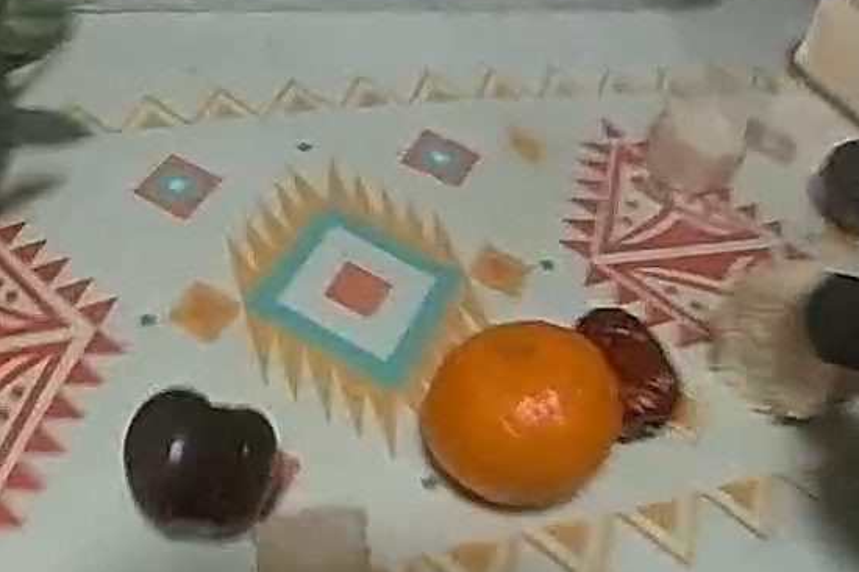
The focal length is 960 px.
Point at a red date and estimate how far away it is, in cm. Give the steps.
Position in the image: (636, 353)
Edges: (608, 306), (660, 428)
Apparent size = sqrt((660 - 608)**2 + (428 - 306)**2) = 133 px
Physical size ~ 2.9 cm
Distance from the camera = focal length * physical size / apparent size = 960 * 2.9 / 133 = 20.9 cm
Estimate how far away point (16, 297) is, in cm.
20.2
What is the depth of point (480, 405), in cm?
17.0
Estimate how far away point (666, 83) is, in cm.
30.1
